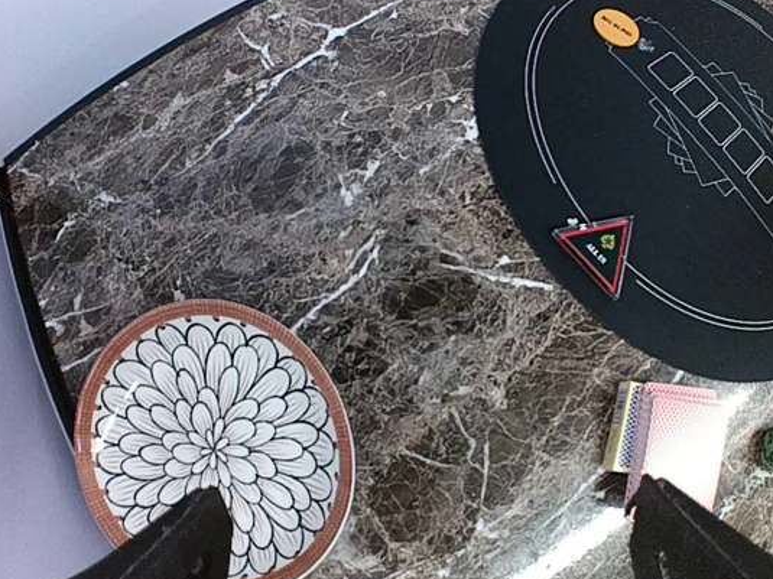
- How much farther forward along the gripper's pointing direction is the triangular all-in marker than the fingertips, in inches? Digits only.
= 10.9
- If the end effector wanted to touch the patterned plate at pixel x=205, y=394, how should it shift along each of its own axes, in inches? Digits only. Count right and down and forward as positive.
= (-6.1, 5.2, 7.4)
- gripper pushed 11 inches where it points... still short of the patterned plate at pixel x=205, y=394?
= No.
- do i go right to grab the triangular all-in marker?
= Yes.
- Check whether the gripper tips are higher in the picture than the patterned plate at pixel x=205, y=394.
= No.
